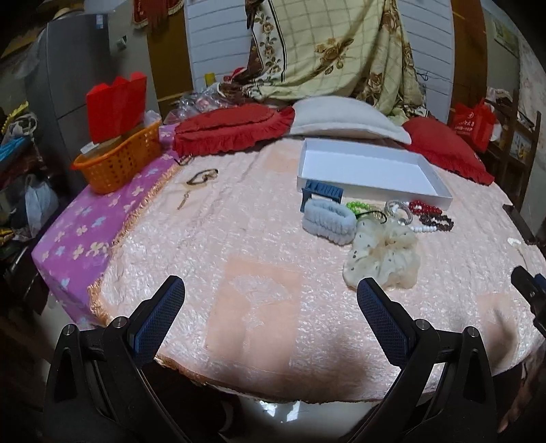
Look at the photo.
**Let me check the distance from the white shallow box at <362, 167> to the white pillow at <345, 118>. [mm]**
roughly 193 mm

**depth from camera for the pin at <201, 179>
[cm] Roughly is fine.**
roughly 45 cm

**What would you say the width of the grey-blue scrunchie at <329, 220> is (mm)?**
roughly 53 mm

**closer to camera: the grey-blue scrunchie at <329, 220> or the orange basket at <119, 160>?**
the grey-blue scrunchie

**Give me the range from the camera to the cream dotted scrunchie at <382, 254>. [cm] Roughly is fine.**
roughly 23 cm

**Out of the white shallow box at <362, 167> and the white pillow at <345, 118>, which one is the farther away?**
the white pillow

